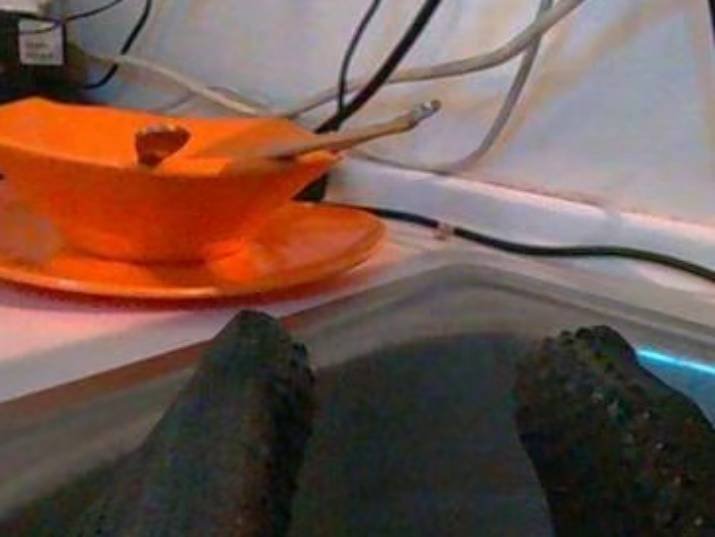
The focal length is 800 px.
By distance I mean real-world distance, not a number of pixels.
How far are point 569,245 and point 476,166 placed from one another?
82 mm

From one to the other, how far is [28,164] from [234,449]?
11.63 inches

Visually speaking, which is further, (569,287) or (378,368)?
(569,287)

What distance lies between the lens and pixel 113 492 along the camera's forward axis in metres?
0.069

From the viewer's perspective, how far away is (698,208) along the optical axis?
0.431m

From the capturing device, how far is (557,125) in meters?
0.467

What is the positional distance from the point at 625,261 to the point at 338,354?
205 millimetres

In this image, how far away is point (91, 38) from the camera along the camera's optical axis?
2.263 feet

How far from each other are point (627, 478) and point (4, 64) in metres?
0.658

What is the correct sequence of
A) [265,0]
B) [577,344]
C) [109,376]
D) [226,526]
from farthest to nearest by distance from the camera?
1. [265,0]
2. [109,376]
3. [577,344]
4. [226,526]

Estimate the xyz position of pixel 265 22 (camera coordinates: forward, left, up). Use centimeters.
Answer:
(57.7, 6.7, 17.6)

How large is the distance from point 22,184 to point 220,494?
31.7 cm

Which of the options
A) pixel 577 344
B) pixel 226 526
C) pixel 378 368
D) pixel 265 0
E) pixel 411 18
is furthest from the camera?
pixel 265 0

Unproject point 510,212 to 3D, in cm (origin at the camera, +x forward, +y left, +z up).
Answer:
(48.6, -9.3, 3.4)

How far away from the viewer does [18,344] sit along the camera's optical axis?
0.287m

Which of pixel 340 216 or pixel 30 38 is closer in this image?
pixel 340 216

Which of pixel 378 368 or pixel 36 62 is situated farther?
pixel 36 62

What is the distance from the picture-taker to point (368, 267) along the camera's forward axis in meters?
0.419

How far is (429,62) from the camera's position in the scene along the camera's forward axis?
49.8cm

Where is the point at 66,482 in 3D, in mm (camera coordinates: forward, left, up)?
(219, 81, -60)

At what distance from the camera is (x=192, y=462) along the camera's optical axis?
0.068 m

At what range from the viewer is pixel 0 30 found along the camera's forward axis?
0.626 m

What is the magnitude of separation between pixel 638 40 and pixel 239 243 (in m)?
0.239
